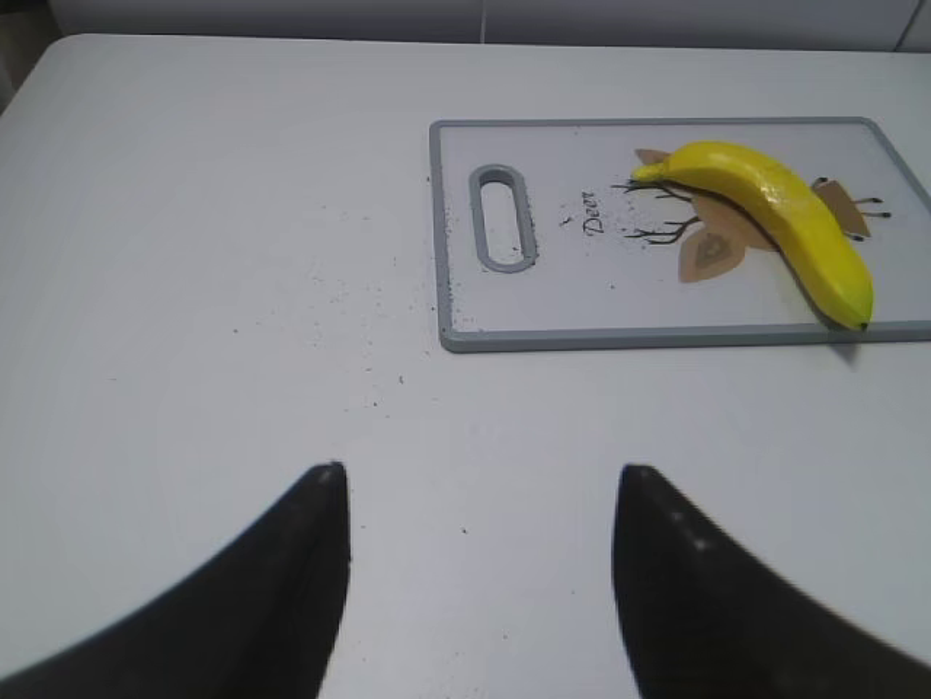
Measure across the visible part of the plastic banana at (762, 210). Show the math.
Physical size: about 16.2 cm
Opposite edges: (677, 150), (872, 288)
Size in pixels = sqrt((872 - 677)^2 + (288 - 150)^2) = 239 px
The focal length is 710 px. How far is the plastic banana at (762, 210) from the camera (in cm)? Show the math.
Distance from the camera = focal length * physical size / size in pixels = 710 * 16.2 / 239 = 48.1 cm
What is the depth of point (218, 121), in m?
0.56
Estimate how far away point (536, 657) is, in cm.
32.1
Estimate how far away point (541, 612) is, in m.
0.33
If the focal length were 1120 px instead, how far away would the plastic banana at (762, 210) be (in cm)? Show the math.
Distance from the camera = focal length * physical size / size in pixels = 1120 * 16.2 / 239 = 75.9 cm
